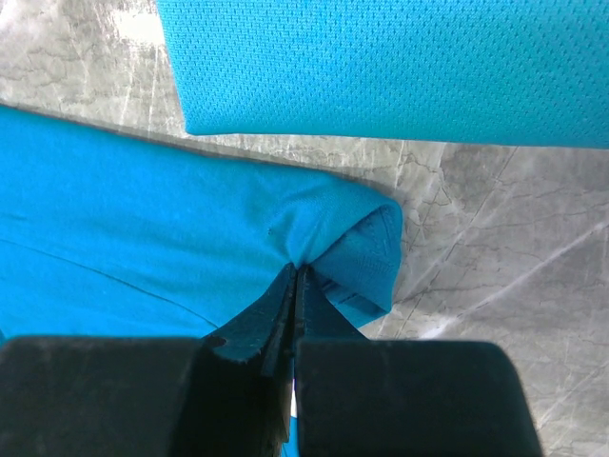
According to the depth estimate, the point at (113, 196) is 16.0 cm from the camera.
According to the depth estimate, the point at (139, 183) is 15.3 cm from the camera.
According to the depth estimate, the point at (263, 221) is 14.4 cm from the camera.
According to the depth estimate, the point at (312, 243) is 13.9 cm from the camera.
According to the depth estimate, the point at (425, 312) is 14.6 cm from the camera.
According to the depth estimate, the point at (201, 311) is 17.5 cm from the camera.
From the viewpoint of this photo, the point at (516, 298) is 13.3 cm away.
